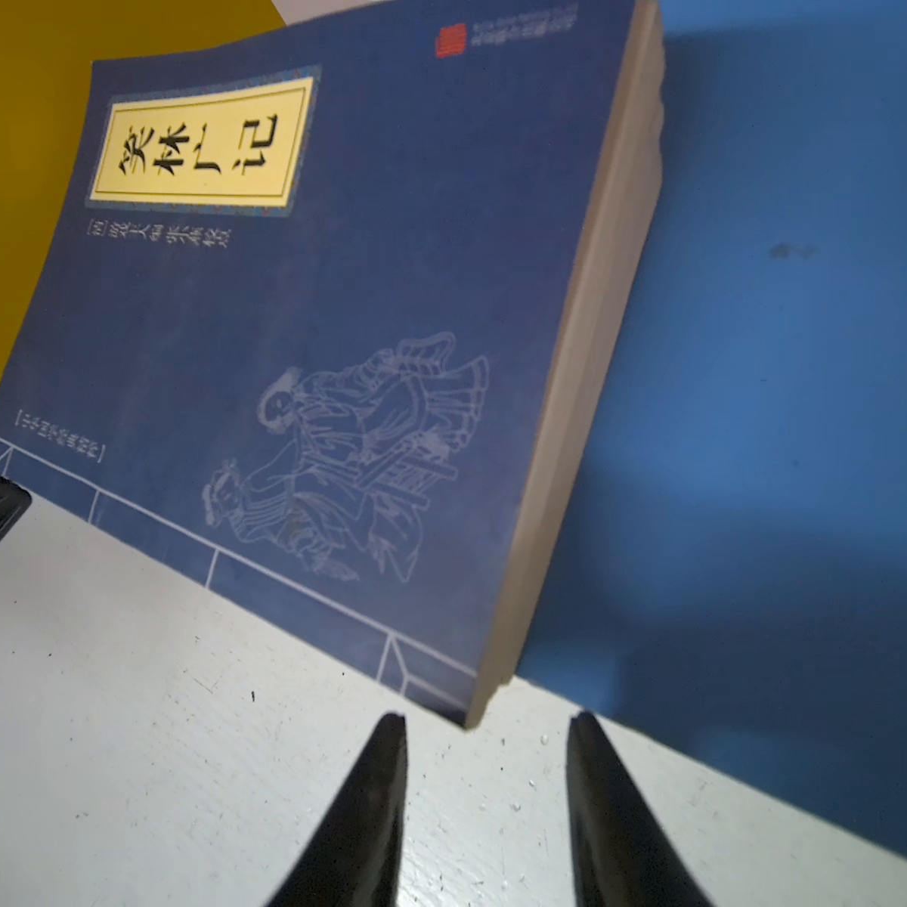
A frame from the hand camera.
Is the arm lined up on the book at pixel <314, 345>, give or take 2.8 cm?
no
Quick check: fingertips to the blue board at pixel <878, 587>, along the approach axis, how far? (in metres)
about 0.010 m
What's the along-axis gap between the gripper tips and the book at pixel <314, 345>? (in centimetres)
about 4.8 cm
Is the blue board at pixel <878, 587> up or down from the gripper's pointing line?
up
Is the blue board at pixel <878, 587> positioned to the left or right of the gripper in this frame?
right
